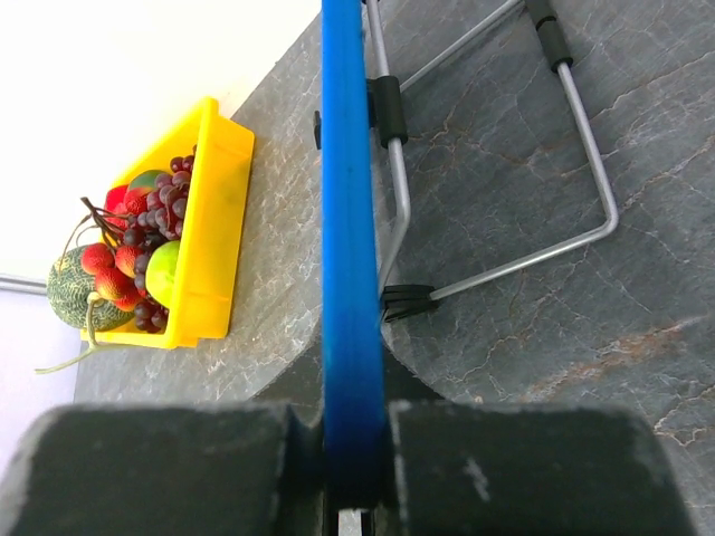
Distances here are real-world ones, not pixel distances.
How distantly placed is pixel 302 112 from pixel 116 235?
28.0cm

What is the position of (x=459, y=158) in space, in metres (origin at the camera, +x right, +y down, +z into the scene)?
(0.061, -0.065, 0.256)

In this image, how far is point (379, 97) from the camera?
198 millimetres

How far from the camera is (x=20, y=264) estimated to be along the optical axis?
86.4 cm

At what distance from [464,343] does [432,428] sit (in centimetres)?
20.5

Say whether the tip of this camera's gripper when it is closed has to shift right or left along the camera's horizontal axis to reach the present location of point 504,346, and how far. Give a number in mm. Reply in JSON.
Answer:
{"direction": "right", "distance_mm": 75}

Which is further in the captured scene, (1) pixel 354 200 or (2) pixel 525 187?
(2) pixel 525 187

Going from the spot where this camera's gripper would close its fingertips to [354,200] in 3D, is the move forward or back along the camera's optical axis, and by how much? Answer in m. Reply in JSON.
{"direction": "back", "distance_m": 0.077}

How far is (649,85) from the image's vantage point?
18.7cm

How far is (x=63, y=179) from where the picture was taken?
643mm

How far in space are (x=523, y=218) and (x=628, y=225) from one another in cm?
4.8

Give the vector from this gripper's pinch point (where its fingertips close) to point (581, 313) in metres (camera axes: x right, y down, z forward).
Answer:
(0.101, 0.001, 0.040)

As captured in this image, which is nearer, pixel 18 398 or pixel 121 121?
pixel 121 121

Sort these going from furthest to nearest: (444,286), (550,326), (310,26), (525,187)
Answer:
(310,26), (444,286), (525,187), (550,326)

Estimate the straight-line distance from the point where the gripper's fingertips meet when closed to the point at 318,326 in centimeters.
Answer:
17.7

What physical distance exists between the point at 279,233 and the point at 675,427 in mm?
311

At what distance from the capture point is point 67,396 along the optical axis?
0.918m

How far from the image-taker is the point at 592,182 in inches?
7.73

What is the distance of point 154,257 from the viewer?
426mm

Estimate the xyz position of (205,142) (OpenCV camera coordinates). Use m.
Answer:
(-0.142, -0.119, 0.411)

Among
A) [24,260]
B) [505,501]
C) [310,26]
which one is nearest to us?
[505,501]

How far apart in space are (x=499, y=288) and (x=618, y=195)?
6.7 cm

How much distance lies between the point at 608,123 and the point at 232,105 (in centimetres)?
44.9

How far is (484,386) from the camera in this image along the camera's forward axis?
0.710 ft

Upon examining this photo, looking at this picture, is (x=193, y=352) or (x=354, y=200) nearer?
(x=354, y=200)

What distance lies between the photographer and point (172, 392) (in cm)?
49.9

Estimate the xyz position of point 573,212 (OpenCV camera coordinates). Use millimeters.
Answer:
(100, -26, 200)
